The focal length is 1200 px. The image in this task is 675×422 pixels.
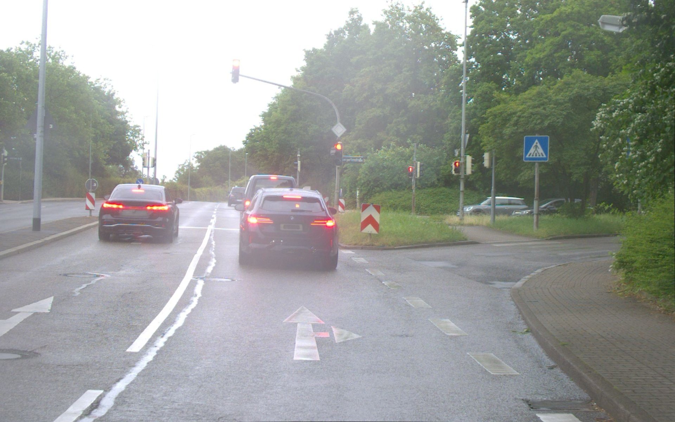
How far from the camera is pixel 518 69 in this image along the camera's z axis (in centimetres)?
7769

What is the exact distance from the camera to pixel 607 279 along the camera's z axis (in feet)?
72.5

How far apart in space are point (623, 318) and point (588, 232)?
25613 millimetres

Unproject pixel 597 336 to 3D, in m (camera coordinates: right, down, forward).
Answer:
(2.80, 1.37, 12.83)

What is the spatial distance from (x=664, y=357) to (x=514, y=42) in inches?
2524

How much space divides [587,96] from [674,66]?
2203cm

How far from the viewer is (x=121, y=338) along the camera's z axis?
12133 mm

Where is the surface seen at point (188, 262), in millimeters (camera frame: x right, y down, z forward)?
(-2790, 1046, 22866)

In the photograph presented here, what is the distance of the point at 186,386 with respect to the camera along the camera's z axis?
31.1 feet

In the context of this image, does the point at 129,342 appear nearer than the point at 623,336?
Yes

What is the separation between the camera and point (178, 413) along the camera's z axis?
8413 millimetres

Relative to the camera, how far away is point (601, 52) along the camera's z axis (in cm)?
6494

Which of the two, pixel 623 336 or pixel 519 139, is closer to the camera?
pixel 623 336

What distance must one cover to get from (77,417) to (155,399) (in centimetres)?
91

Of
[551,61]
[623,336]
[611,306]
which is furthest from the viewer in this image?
[551,61]

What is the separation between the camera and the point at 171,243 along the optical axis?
2952 centimetres

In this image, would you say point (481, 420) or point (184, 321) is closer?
point (481, 420)

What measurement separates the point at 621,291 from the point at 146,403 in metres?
11.9

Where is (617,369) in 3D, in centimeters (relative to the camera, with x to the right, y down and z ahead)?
(240, 137, 1024)

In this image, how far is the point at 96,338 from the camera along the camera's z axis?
12138 mm

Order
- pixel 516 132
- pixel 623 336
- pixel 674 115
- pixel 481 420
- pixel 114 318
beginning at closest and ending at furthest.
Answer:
1. pixel 481 420
2. pixel 623 336
3. pixel 114 318
4. pixel 674 115
5. pixel 516 132

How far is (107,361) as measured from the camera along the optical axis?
1058 cm

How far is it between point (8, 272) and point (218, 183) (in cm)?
437
